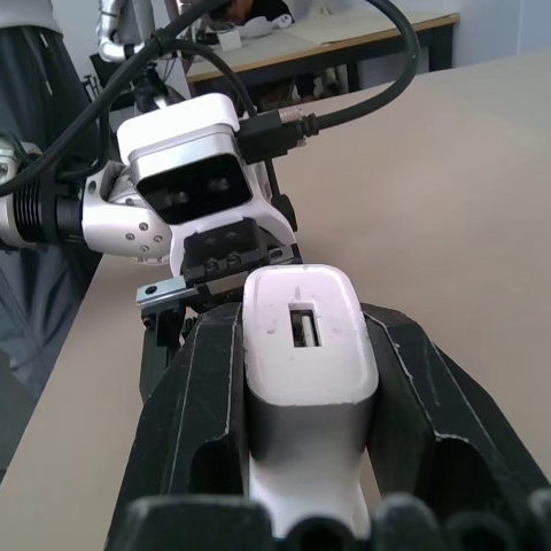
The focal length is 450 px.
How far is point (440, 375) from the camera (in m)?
0.067
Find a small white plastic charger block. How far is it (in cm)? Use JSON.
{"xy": [150, 129], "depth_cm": 17.0}
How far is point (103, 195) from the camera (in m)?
0.282
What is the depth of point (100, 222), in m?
0.276
